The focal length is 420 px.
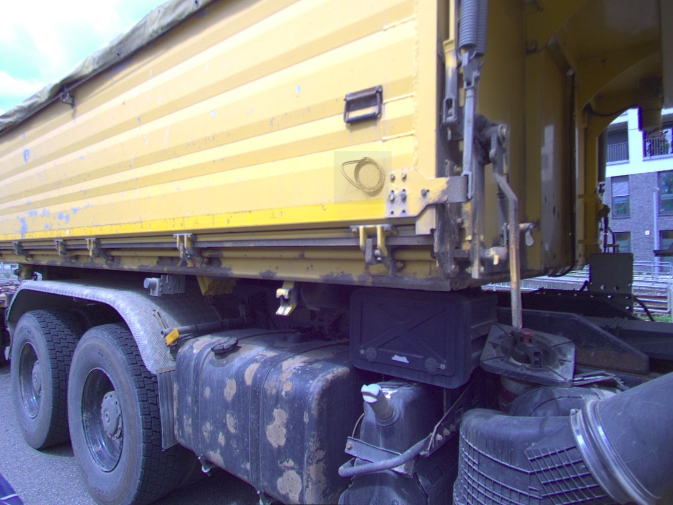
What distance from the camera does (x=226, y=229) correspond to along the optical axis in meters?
1.58

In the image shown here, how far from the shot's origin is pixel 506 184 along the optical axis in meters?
1.31

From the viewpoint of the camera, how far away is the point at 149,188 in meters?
1.67

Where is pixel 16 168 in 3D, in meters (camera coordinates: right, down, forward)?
(-2.53, -0.64, 3.14)

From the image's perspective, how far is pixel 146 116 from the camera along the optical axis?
164cm

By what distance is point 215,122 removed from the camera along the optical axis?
1.55 metres

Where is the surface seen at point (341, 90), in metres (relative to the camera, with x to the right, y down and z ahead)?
(0.01, -0.49, 1.32)

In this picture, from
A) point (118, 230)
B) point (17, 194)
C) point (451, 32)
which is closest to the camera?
point (451, 32)

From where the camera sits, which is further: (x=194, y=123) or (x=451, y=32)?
(x=194, y=123)

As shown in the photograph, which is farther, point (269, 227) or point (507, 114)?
point (269, 227)

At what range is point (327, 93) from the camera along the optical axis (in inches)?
52.6

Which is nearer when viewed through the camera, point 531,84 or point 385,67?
point 385,67

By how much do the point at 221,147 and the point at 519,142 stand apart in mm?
1227

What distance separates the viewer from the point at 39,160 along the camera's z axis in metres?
2.80

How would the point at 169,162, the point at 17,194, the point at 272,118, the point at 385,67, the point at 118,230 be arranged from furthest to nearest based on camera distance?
the point at 17,194, the point at 118,230, the point at 169,162, the point at 272,118, the point at 385,67

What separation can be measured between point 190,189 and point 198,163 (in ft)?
0.41

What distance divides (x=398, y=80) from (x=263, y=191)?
88cm

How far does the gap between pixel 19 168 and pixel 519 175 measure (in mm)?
3577

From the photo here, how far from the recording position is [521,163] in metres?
1.28

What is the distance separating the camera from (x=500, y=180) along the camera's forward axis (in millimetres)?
1322

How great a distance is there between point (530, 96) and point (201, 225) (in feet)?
4.58

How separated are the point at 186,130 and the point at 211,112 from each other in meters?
0.14

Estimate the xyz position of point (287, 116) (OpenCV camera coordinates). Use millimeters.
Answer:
(-174, -464, 1463)
